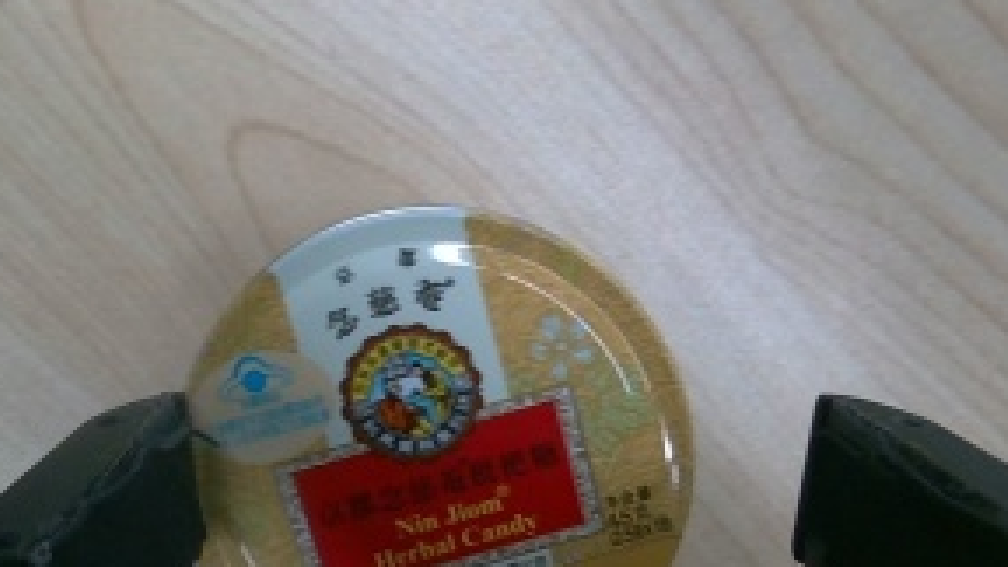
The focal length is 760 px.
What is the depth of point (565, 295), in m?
0.080
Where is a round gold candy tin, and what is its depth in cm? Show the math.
Pixel: (439, 411)
Opposite edges: (200, 479), (692, 438)
Span in the image = sqrt((692 - 200)^2 + (479 - 438)^2) = 494 px
Actual span: about 5.5 cm
Depth = focal length * actual span / span in the image = 760 * 5.5 / 494 = 8.5 cm
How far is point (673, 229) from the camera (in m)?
0.122
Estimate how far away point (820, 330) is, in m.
0.126
